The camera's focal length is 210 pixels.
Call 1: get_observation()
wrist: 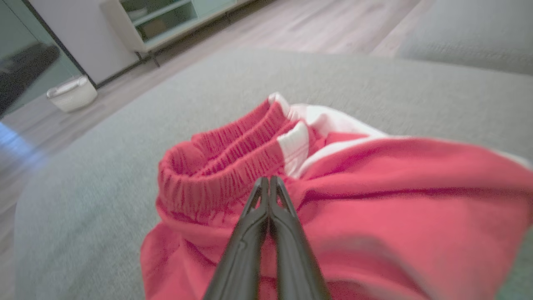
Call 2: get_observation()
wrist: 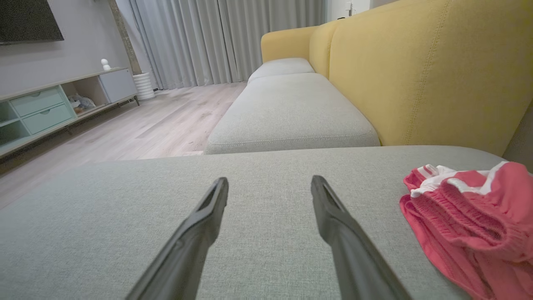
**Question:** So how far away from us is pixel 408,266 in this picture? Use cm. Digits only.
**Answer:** 21

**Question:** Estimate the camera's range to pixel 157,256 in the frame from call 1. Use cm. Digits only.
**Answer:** 12

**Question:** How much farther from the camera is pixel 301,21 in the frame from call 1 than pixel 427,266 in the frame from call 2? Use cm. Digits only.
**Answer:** 138

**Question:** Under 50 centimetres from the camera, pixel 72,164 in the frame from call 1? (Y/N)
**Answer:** Y

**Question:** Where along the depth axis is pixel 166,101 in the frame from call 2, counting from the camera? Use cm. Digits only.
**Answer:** 279

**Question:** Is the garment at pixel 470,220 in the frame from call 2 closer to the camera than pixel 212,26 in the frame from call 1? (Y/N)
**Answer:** Y

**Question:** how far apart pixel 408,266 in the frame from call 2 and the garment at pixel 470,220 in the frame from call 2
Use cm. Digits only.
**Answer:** 7

